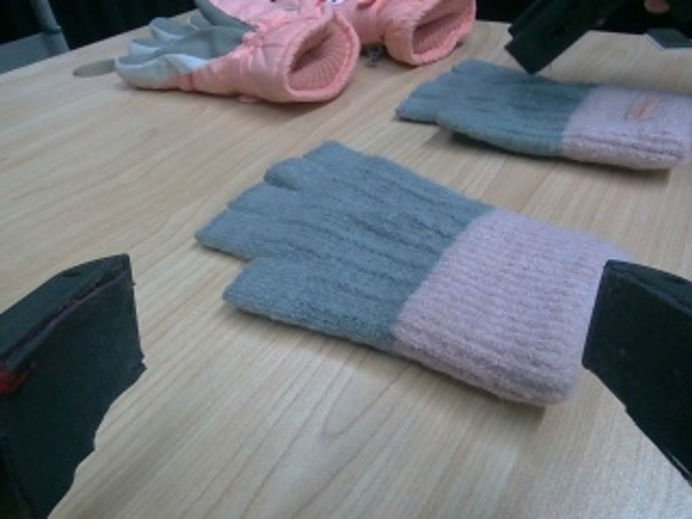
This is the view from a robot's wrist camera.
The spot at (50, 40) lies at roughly 53 in from the camera.
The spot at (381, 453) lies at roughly 5 in from the camera.
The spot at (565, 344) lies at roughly 5 in from the camera.
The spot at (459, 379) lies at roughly 6 in from the camera.
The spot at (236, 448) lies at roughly 5 in from the camera.
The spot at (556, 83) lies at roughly 12 in from the camera.
